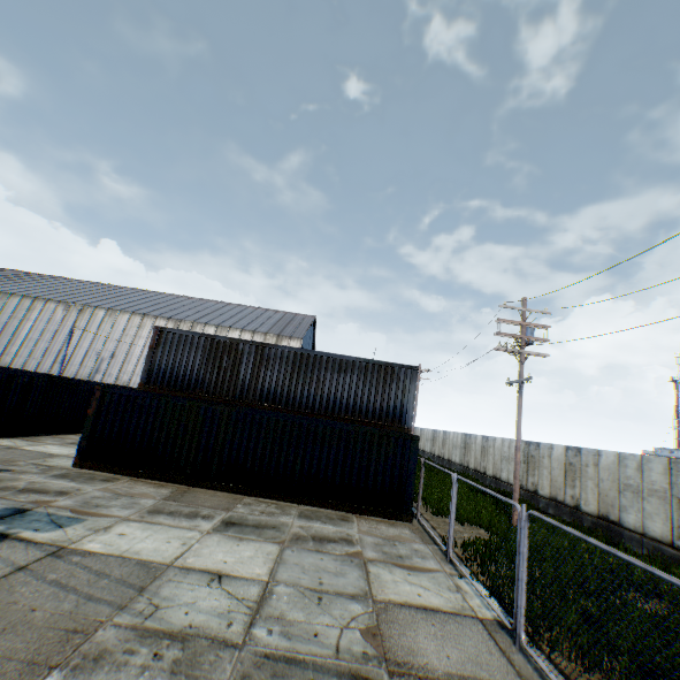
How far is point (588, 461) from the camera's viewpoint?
17313 millimetres

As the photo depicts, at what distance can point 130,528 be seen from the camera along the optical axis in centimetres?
847

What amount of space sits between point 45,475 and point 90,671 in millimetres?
9900

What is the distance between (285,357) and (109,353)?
33.3 metres

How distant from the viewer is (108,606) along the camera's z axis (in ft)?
17.8

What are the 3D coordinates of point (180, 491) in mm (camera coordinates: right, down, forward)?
(-5327, 5065, 12274)

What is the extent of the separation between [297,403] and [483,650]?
11468 mm

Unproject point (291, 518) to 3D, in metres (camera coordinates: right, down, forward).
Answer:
(-1.48, 5.47, 11.30)

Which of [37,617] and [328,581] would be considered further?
[328,581]

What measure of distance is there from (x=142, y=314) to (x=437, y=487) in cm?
3773

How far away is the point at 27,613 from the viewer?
497 centimetres

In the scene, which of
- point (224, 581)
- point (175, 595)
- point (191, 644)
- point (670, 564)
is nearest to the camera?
point (191, 644)

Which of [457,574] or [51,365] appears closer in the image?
[457,574]

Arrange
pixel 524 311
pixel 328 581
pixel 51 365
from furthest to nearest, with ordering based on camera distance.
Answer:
pixel 51 365
pixel 524 311
pixel 328 581

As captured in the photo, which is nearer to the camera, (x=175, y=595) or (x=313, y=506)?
(x=175, y=595)

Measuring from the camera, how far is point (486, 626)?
21.7 feet

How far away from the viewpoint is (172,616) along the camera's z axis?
5437 millimetres

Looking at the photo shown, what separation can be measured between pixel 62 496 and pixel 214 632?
740cm

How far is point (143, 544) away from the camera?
772cm

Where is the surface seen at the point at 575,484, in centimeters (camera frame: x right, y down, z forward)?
(1144, 706, 1795)

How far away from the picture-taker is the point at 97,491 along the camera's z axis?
10.8 meters

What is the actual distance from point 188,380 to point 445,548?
12232mm

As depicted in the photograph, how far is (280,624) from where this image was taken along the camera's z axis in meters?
5.68
